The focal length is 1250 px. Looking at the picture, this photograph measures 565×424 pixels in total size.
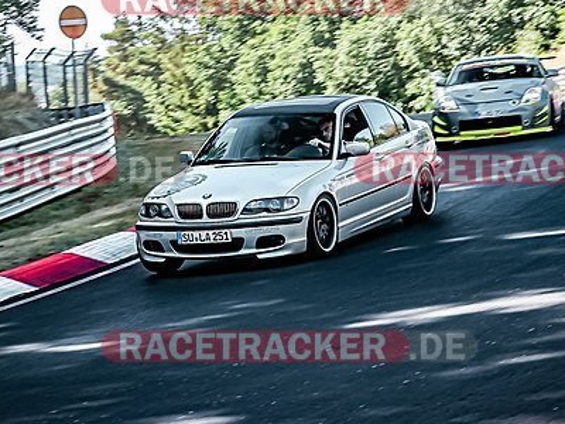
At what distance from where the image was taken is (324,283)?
434 inches

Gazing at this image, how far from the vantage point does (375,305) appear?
9.83 metres

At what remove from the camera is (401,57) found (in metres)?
68.5

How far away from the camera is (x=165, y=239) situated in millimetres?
12095

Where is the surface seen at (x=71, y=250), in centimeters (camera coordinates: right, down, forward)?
(-246, 45, 1463)

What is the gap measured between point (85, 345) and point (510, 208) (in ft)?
20.2

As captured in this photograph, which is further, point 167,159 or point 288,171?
point 167,159

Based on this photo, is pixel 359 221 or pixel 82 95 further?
pixel 82 95

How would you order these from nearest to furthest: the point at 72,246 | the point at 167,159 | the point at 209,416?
the point at 209,416
the point at 72,246
the point at 167,159

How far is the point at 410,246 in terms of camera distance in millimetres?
12481

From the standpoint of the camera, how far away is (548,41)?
55.6m

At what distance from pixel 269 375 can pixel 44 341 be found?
255 centimetres

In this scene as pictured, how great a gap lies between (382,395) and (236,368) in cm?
140

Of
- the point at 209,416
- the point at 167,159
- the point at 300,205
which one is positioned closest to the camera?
the point at 209,416

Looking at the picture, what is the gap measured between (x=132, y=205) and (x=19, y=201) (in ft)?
6.19

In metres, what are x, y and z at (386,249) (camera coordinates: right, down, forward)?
(1.03, 0.37, 12.50)

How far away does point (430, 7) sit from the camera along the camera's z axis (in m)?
66.6

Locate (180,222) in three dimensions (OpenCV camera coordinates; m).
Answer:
(-0.98, 0.10, 12.01)

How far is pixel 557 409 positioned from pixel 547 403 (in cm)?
13

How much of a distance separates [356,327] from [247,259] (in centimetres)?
394

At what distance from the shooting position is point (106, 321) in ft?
34.5

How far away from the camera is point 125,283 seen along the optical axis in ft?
40.5
